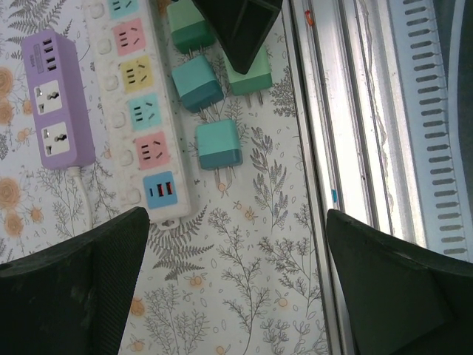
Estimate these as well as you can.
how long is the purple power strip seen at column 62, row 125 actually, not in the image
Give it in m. 0.160 m
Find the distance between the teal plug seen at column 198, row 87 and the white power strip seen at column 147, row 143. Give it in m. 0.078 m
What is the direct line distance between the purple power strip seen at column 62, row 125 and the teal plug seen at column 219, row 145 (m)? 0.184 m
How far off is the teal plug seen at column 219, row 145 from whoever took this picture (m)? 0.289 m
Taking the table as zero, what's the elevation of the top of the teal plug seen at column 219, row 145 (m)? 0.027 m
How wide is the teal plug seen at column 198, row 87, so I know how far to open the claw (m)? 0.043 m
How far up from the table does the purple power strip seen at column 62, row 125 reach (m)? 0.031 m
